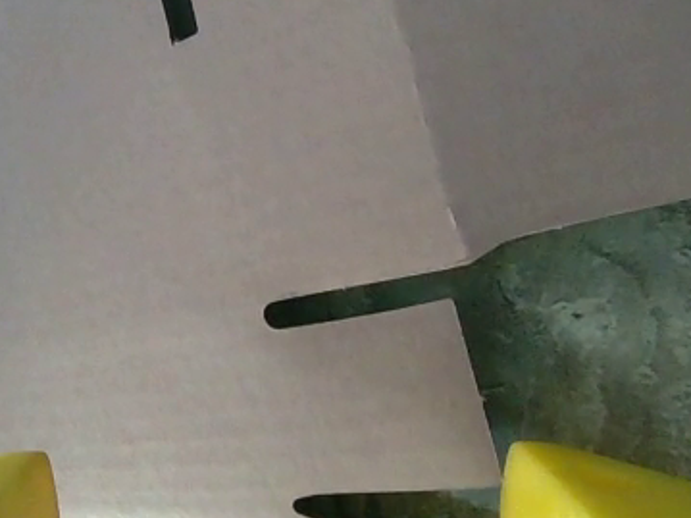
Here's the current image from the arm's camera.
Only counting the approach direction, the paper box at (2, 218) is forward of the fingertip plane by 6.6 cm.
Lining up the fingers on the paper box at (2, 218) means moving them 5.5 cm left and 0.4 cm up.
